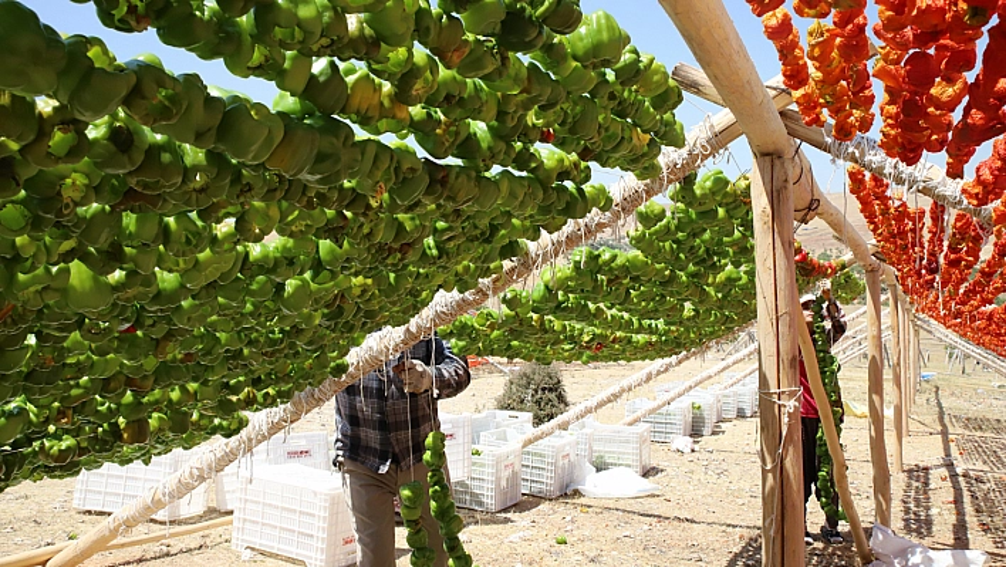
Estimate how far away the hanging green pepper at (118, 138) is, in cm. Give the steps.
Edges: (120, 110), (120, 174)
Physical size ≈ 10.6 cm
Size in pixels = 174 − 110 = 64 px
Focal length ≈ 750 px
Distance from the camera = focal length × physical size / size in pixels = 750 × 10.6 / 64 = 124.2 cm
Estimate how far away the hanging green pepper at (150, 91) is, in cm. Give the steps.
Edges: (150, 55), (150, 126)
Physical size ≈ 10.7 cm
Size in pixels = 126 − 55 = 71 px
Distance from the camera = focal length × physical size / size in pixels = 750 × 10.7 / 71 = 113.0 cm
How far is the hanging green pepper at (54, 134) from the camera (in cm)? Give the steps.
Edges: (67, 106), (40, 168)
Physical size ≈ 10.4 cm
Size in pixels = √((67 − 40)² + (168 − 106)²) = 68 px
Distance from the camera = focal length × physical size / size in pixels = 750 × 10.4 / 68 = 114.7 cm
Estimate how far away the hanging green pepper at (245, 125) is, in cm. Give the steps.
Edges: (221, 118), (280, 139)
Physical size ≈ 10.7 cm
Size in pixels = √((280 − 221)² + (139 − 118)²) = 63 px
Distance from the camera = focal length × physical size / size in pixels = 750 × 10.7 / 63 = 127.4 cm
